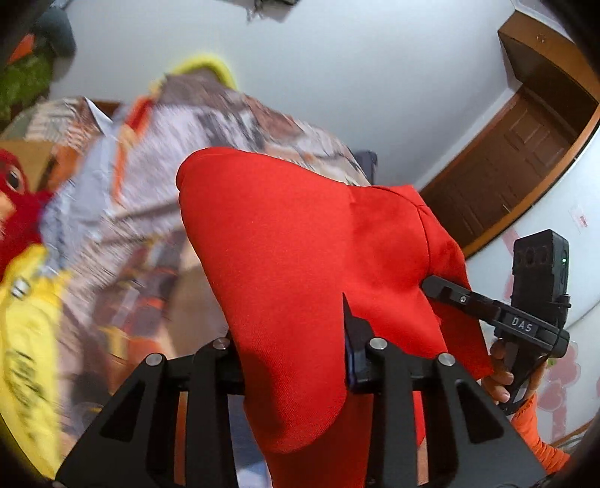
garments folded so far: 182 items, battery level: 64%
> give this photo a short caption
gripper lifting red fabric by a clothes pile
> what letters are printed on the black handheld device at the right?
it has das printed on it in light letters.
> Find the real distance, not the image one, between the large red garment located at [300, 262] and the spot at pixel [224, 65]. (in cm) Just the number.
126.3
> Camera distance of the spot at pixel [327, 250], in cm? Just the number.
11.1
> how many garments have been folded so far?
182 items have been folded so far.
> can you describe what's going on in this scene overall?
a black gripper is holding up a piece of red fabric in the middle of the view. behind it there's a blurry heap of mixed cloth and clothes against a pale wall, with a brown wooden door off to the right. a hand at the right side is holding another black device close to the fabric.
